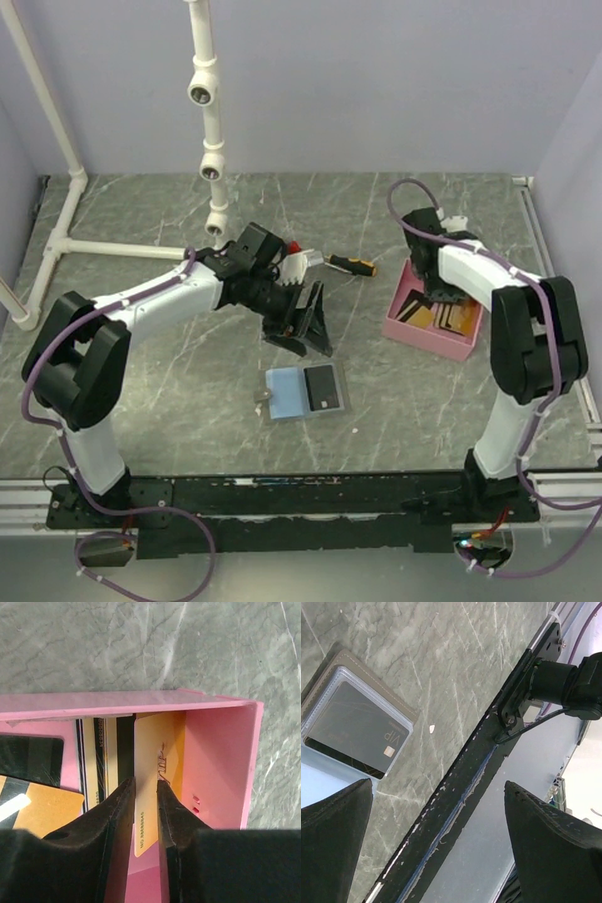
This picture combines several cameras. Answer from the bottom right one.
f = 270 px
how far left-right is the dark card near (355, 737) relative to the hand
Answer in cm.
Left 6.9 cm.
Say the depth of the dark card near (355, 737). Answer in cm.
21.8 cm.
